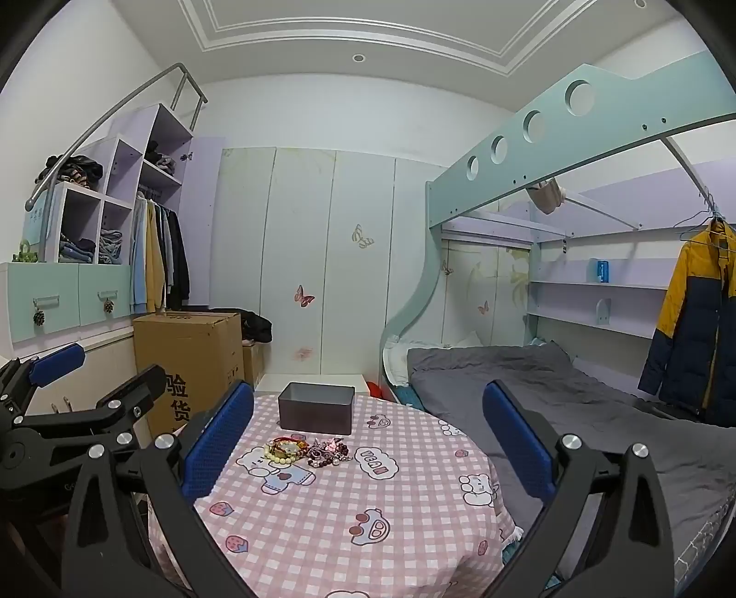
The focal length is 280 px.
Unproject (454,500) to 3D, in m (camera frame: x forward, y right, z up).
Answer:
(0.309, 0.121, -0.276)

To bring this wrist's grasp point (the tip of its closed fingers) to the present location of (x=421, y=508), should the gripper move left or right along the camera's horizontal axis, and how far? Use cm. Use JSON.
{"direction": "right", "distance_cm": 7.1}

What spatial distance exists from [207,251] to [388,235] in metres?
1.133

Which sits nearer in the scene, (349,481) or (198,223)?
(349,481)

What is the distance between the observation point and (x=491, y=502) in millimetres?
293

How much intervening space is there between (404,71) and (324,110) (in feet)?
2.233

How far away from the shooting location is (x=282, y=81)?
1583 mm

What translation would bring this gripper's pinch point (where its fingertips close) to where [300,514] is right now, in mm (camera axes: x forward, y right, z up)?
(149, -85, -235)

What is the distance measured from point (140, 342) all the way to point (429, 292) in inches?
63.68

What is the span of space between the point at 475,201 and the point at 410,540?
1.234 metres

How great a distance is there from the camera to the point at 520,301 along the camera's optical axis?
1.912m

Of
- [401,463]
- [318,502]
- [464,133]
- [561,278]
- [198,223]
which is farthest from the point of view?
[464,133]

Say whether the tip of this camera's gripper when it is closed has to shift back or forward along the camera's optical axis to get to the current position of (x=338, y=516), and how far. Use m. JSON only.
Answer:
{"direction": "forward", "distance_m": 0.153}

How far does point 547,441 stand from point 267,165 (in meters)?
1.920

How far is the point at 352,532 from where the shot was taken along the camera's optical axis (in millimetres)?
254

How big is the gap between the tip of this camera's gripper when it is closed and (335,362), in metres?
1.677

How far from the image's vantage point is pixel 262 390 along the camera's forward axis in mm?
1410

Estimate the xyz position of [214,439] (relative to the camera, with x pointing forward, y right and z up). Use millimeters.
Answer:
(73, -48, -44)

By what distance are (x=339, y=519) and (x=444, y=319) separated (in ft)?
5.429

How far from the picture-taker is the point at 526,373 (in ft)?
4.346

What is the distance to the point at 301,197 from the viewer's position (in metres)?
1.658

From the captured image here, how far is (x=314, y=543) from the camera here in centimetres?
23.1

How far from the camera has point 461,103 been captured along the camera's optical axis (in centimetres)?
179.7

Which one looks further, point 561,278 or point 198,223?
point 561,278

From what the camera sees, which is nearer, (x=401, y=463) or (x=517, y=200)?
(x=401, y=463)

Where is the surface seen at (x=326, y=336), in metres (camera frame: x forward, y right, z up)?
(1.738, -0.245, -0.222)

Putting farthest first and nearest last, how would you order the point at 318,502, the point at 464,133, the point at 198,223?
1. the point at 464,133
2. the point at 198,223
3. the point at 318,502
